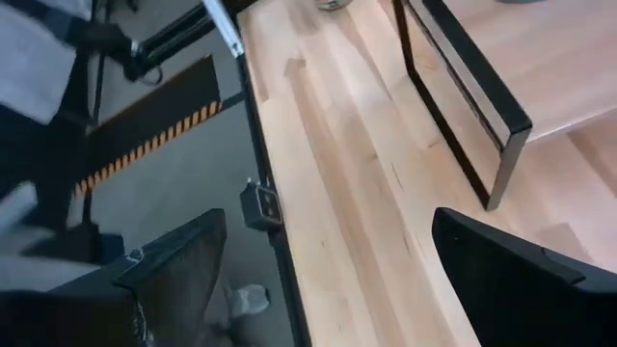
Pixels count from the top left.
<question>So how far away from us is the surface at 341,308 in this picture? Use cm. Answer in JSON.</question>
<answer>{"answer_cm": 34}</answer>
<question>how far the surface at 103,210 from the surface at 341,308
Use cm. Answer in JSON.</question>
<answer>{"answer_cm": 204}</answer>
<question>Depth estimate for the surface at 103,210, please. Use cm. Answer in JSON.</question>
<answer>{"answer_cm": 192}</answer>
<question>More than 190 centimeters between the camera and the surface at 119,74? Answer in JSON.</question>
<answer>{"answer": true}</answer>
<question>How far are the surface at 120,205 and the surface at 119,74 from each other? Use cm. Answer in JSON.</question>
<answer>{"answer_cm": 118}</answer>
